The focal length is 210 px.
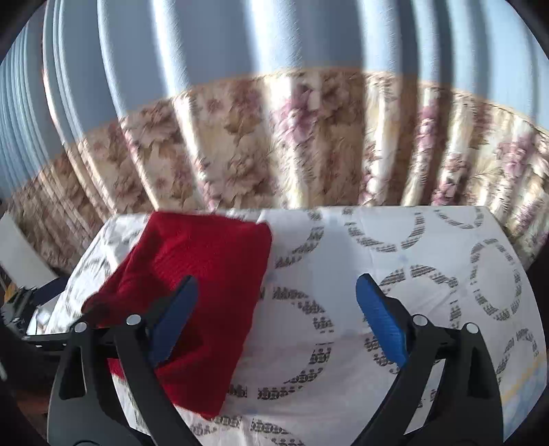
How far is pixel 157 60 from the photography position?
37.8 cm

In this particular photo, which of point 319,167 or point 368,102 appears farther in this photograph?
point 319,167

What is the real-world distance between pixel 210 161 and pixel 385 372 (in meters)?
0.530

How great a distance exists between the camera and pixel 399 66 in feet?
0.903

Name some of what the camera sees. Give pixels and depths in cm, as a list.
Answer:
- patterned sheet (395, 274): 26.5 cm

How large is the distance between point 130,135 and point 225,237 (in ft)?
1.583

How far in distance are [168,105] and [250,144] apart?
27.4 cm

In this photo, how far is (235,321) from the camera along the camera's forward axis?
19.9cm

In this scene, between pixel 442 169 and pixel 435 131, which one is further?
pixel 442 169

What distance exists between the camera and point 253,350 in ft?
0.719

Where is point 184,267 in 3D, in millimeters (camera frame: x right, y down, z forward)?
(-109, 58, 235)

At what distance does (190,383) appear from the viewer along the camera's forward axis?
0.131 metres

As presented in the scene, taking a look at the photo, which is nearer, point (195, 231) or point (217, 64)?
point (195, 231)

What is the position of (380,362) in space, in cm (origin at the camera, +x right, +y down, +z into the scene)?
(12.1, 16.5, 18.0)

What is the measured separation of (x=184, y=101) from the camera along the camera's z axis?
0.384m

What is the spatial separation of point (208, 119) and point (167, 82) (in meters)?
0.210

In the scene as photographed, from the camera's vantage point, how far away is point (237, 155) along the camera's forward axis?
0.526 metres

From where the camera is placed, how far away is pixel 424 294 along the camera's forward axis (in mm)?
228
